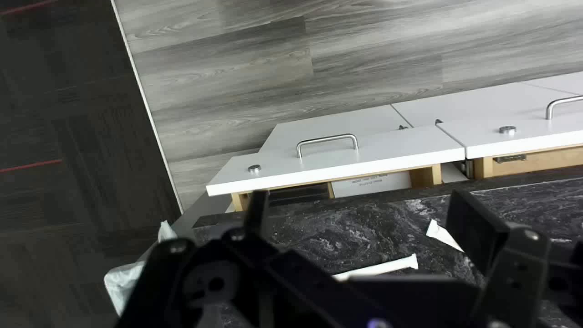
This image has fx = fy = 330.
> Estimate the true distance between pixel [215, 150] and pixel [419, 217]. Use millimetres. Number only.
1163
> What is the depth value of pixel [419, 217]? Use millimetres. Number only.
481
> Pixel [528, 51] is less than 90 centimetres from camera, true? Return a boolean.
false
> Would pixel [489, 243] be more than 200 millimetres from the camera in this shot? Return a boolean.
false
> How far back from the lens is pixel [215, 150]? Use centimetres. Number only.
150.4
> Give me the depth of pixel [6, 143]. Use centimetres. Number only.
159.3
